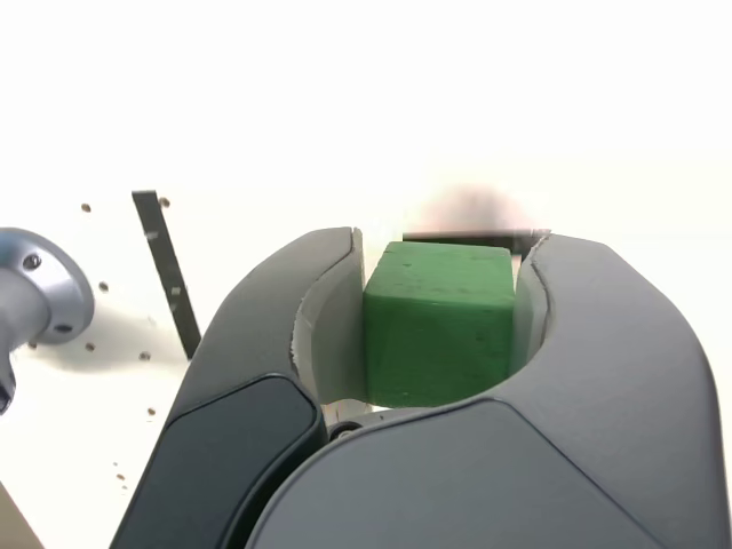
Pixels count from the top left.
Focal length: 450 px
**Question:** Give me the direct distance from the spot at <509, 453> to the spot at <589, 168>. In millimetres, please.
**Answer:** 260 millimetres.

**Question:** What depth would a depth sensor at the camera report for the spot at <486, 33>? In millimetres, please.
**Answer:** 244 millimetres.

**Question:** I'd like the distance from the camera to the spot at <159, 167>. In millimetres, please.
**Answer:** 306 millimetres.

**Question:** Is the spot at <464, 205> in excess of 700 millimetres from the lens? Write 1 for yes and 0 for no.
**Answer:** 0

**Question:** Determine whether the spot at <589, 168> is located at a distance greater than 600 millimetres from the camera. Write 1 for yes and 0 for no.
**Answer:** 0

